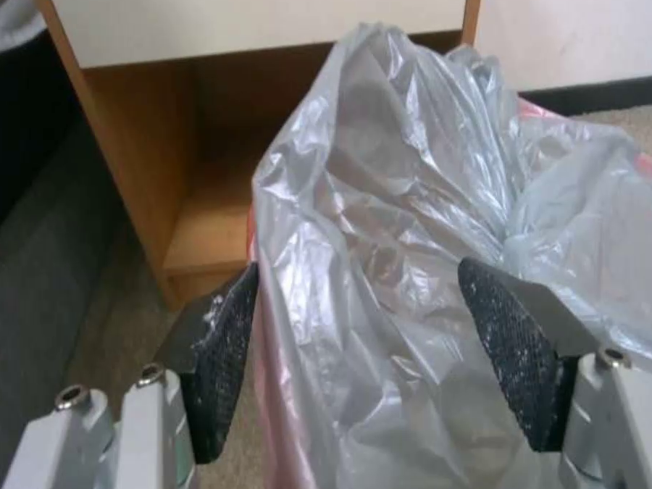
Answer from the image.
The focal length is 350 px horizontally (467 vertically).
Query: delta depth the spot at pixel x=70, y=243 vs the spot at pixel x=144, y=27?
A: 54.4 cm
B: 30.7 cm
C: 17.3 cm
D: 9.8 cm
Result: C
Query: delta depth the spot at pixel x=42, y=369 vs the spot at pixel x=61, y=32?
A: 24.9 cm
B: 2.4 cm
C: 11.4 cm
D: 5.2 cm
Result: C
Query: delta depth the spot at pixel x=172, y=202 vs the spot at pixel x=85, y=32?
A: 7.6 cm
B: 31.9 cm
C: 19.8 cm
D: 12.2 cm
Result: C
Query: What depth does the camera see the spot at pixel x=200, y=10 at?
A: 32.6 cm
B: 19.6 cm
Result: A
Query: How far apart are the spot at pixel x=42, y=369 and the spot at pixel x=144, y=27 in real space, point to point?
A: 34.7 cm
B: 16.0 cm
C: 7.4 cm
D: 75.1 cm
Result: A
